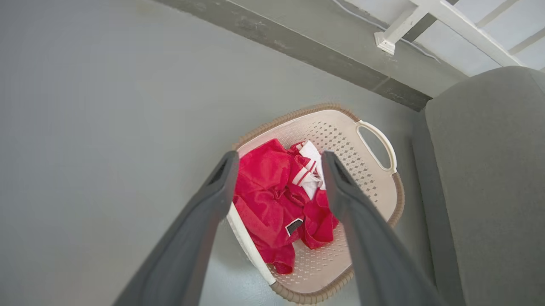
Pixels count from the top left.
Is it more than 200 mm from the camera to the spot at pixel <140, 162>?
yes
What's the depth of the spot at pixel <479, 108> in this frame? In millimetres, please. Use a full sentence.
From where the picture was taken, the spot at pixel <479, 108> is about 427 mm away.
Is the separation between the spot at pixel <420, 137> and the camera under 200 mm?
no
how far is the spot at pixel <161, 115> from the spot at pixel <479, 108> in real life
In millimetres, please. Use a full sentence.
The straight-line distance between the spot at pixel <479, 108> and the spot at pixel <161, 115> is 655 mm.
Which one is more distant from the lens: the spot at pixel <116, 165> or the spot at pixel <391, 113>? Use a full sentence.
Of the spot at pixel <116, 165> and the spot at pixel <391, 113>, the more remote from the camera is the spot at pixel <391, 113>.
